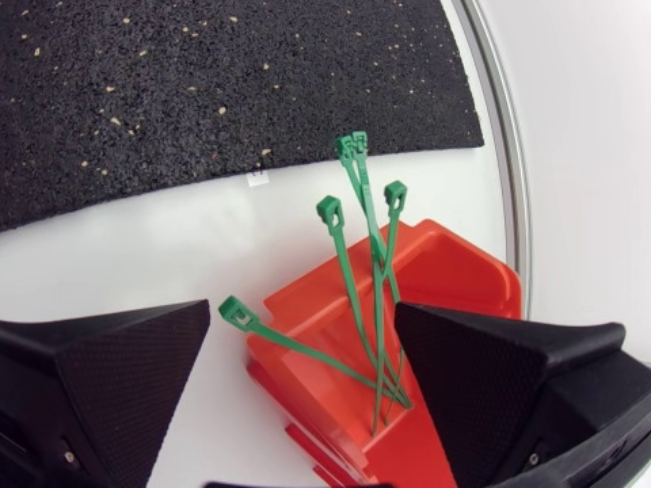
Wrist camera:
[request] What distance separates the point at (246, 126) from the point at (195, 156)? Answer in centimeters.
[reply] 3.7 cm
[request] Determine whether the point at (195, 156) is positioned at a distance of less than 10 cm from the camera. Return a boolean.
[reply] False
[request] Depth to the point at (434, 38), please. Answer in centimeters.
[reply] Roughly 29.6 cm from the viewpoint.
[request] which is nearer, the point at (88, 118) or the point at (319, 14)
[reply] Should be the point at (88, 118).
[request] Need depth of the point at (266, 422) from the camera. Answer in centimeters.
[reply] Approximately 21.0 cm.
